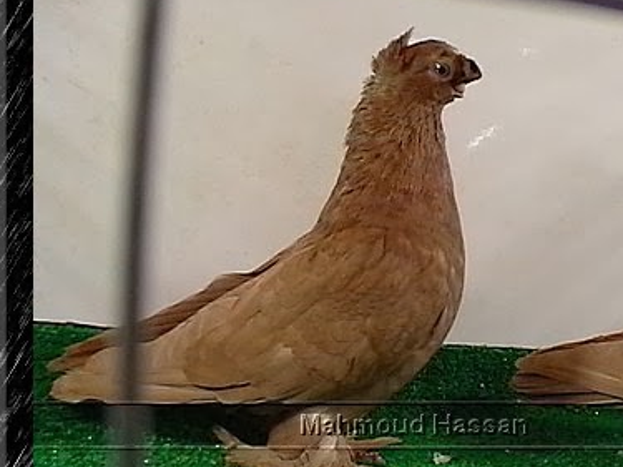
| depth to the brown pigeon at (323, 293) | 1.110 metres |
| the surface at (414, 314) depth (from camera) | 1.112 metres |
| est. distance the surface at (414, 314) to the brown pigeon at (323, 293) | 0.056 metres |
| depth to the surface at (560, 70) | 1.125 metres |
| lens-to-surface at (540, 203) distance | 1.131 metres |
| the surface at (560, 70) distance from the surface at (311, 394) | 0.248 metres |
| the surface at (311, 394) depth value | 1.113 metres |
